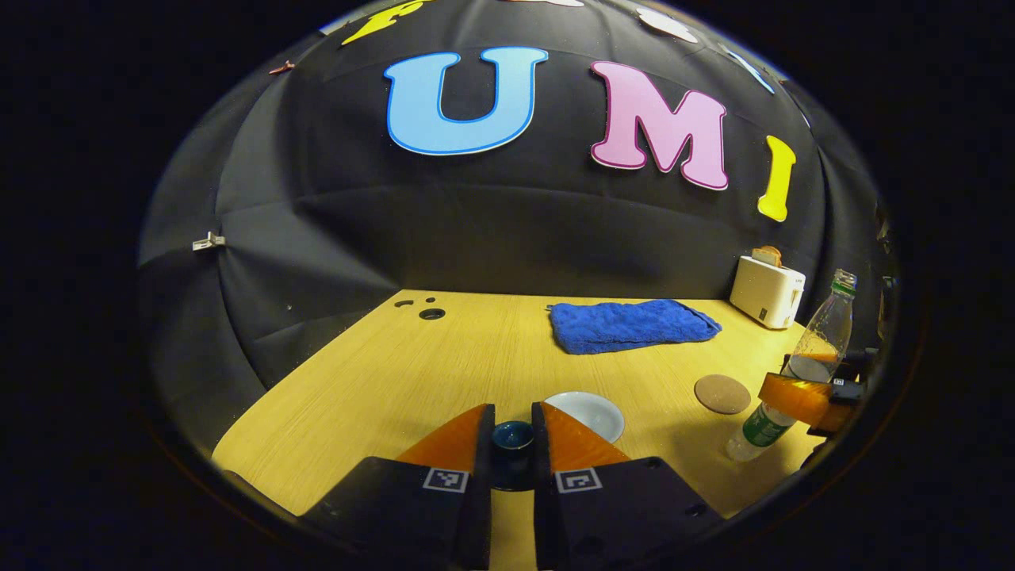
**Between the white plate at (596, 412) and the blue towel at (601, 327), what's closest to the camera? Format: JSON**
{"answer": "white plate"}

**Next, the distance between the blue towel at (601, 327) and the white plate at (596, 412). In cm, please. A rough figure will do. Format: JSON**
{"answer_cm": 23}

